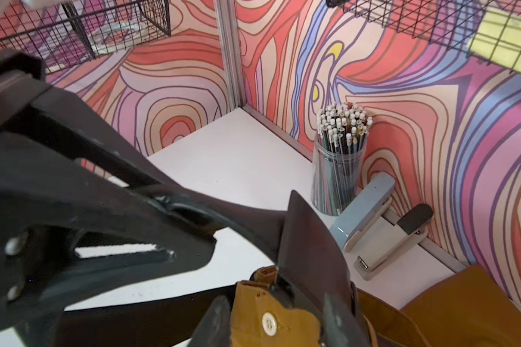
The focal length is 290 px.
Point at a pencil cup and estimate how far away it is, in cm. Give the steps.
Position in the image: (333, 180)
Endpoints: (313, 176), (355, 183)
Size in pixels = sqrt((355 - 313)^2 + (183 - 176)^2) = 43 px
True size: about 7.4 cm
Depth = focal length * true size / size in pixels = 290 * 7.4 / 43 = 49.9 cm
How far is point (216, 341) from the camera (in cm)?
7.1
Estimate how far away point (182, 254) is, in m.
0.118
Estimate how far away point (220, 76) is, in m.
0.753
